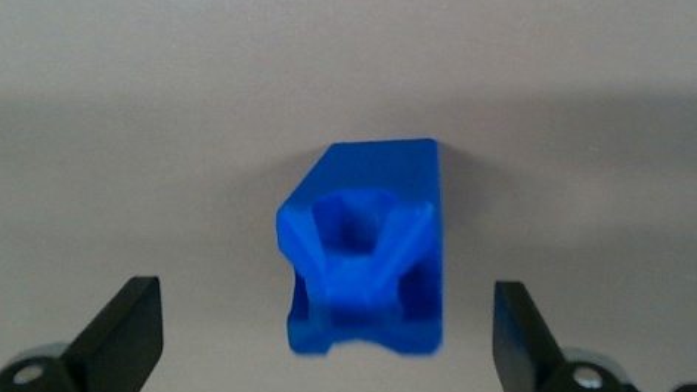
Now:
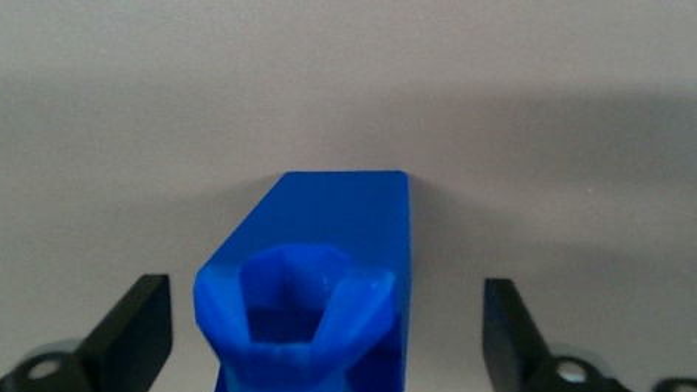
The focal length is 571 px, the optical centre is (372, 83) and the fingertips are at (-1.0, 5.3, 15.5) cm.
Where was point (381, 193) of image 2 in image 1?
[416, 155]
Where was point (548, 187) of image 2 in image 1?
[560, 151]
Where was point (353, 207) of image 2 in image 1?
[394, 165]
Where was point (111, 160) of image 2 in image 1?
[181, 140]
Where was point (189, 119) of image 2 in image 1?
[248, 101]
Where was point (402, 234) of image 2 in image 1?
[436, 183]
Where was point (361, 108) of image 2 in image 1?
[394, 87]
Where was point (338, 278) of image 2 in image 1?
[388, 210]
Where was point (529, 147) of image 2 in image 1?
[541, 116]
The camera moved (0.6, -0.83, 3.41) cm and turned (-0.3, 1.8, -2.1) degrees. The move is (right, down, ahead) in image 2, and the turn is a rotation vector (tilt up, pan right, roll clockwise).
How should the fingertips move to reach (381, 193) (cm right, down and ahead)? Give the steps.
Same point in image 1: (416, 155)
Lens distortion: small
With the camera's turn undone = (416, 155) rotated by (0.3, -1.8, 2.1) degrees = (395, 153)
Parallax in y = 153 − 193 = -40 px
Pixels from centre = 153 − 83 = 70 px
Depth = (focal length × move down − pixels from centre × move ahead) ÷ parallax = (571 × (-0.83) − 70 × 3.41) ÷ (-40) = (-473.93 − 238.7) ÷ (-40) = -712.63 ÷ (-40) = 17.8 cm
Right of the camera = (x − centre x) × depth ÷ focal length = (381 − 372) × 17.8 ÷ 571 = 0.3 cm
Down from the camera = (y − centre y) × depth ÷ focal length = (193 − 83) × 17.8 ÷ 571 = 3.4 cm
From the fingertips = (right, down, depth) − fingertips = (0.3, 3.4, 17.8) − (-1.0, 5.3, 15.5) = (1.3, -1.9, 2.3) cm
Is that point where the fingertips would close? no
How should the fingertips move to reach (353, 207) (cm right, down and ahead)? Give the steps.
Same point in image 1: (394, 165)
Lens distortion: small
With the camera's turn undone = (394, 165) rotated by (0.3, -1.8, 2.1) degrees = (373, 162)
Parallax in y = 162 − 207 = -45 px
Pixels from centre = 162 − 83 = 79 px
Depth = (focal length × move down − pixels from centre × move ahead) ÷ parallax = (571 × (-0.83) − 79 × 3.41) ÷ (-45) = (-473.93 − 269.39) ÷ (-45) = -743.32 ÷ (-45) = 16.5 cm
Right of the camera = (x − centre x) × depth ÷ focal length = (353 − 372) × 16.5 ÷ 571 = -0.5 cm
Down from the camera = (y − centre y) × depth ÷ focal length = (207 − 83) × 16.5 ÷ 571 = 3.6 cm
From the fingertips = (right, down, depth) − fingertips = (-0.5, 3.6, 16.5) − (-1.0, 5.3, 15.5) = (0.5, -1.7, 1.0) cm
Is that point where the fingertips would close? maybe
